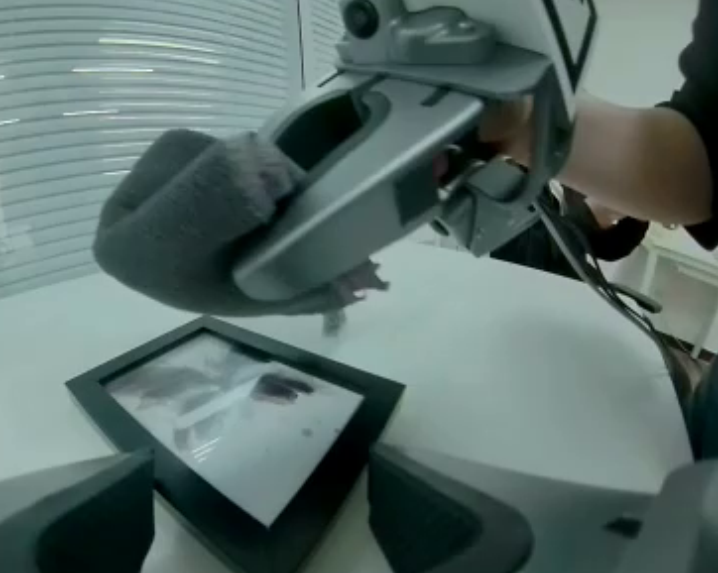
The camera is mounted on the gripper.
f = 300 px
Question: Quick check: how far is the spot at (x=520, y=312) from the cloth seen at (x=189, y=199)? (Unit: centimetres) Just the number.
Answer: 31.2

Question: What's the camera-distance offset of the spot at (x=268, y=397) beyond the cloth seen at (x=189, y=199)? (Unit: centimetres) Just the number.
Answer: 5.6

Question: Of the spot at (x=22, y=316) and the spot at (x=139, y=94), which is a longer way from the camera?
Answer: spot at (x=139, y=94)

